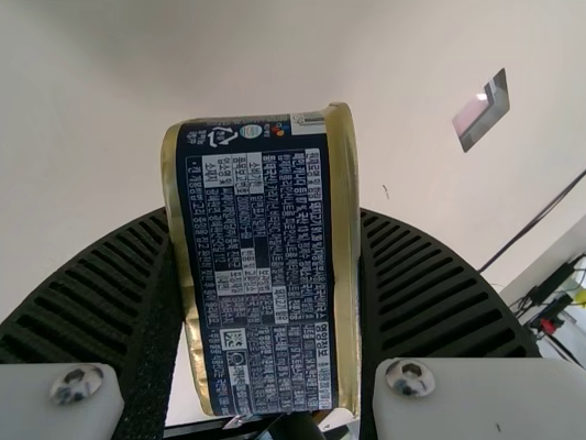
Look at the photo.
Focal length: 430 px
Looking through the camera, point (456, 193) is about 15.9 in away.
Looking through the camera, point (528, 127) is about 15.5 in away.
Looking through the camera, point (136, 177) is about 7.4 in away.
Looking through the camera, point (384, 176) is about 12.0 in away.
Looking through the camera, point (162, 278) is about 4.1 in away.
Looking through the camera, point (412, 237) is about 4.4 in away.
